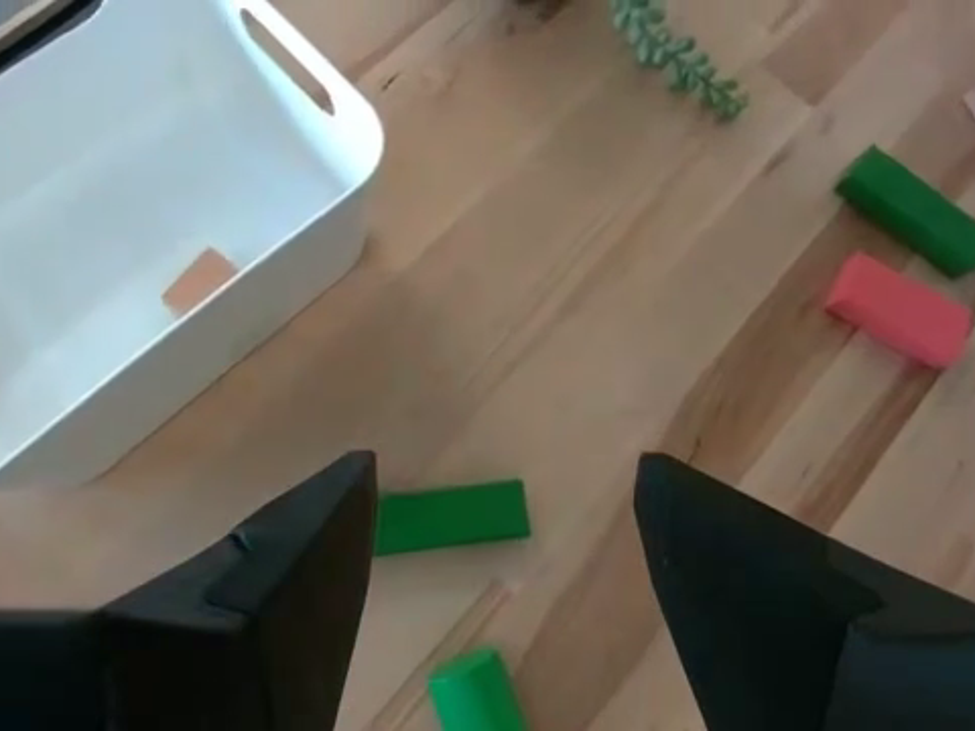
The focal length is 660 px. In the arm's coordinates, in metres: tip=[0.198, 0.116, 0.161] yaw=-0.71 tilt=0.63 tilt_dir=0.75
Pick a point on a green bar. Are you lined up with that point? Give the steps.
Green bar: at (449, 516)
Going straight down, the gripper lands at: (451, 528)
Error right in the image ≈ -0.001 m
Error up in the image ≈ 0.004 m
Image right, in the arm's axes = (cos(yaw), sin(yaw)) = (cos(-0.71), sin(-0.71)) = (0.758, -0.652)
Image up, in the arm's axes = (-sin(yaw), cos(yaw)) = (0.652, 0.758)
Move = error right * image right + error up * image up = -0.001 * (0.758, -0.652) + 0.004 * (0.652, 0.758) = (0.002, 0.004) m
New position = tip + move = (0.198, 0.116) + (0.002, 0.004) = (0.200, 0.120) m
Distance to move = sqrt(0.002^2 + 0.004^2) = 0.004 m
Lined up (within 0.02 m)? 0.004 < 0.02, so yes
